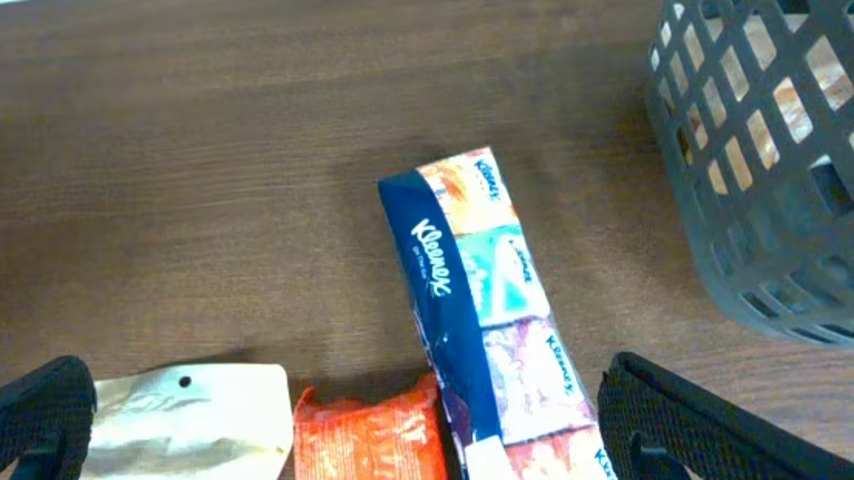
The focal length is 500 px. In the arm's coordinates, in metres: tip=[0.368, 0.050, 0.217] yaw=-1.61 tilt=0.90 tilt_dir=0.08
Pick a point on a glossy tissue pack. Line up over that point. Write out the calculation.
Glossy tissue pack: at (519, 411)
Spot straight below the gripper: (412, 421)
Offset right in the image ≈ 0.053 m
Offset up in the image ≈ 0.004 m
Image right, in the arm's axes = (cos(yaw), sin(yaw)) = (cos(-1.61), sin(-1.61)) = (-0.039, -0.999)
Image up, in the arm's axes = (-sin(yaw), cos(yaw)) = (0.999, -0.039)
Move = offset right × image right + offset up × image up = 0.053 × (-0.039, -0.999) + 0.004 × (0.999, -0.039) = (0.002, -0.053) m
Goal = tip + move = (0.368, 0.050) + (0.002, -0.053) = (0.370, -0.003) m
Length of the move = √(0.002² + (-0.053)²) = 0.053 m
Already lined up (within 0.02 m)? 0.053 ≥ 0.02, so no
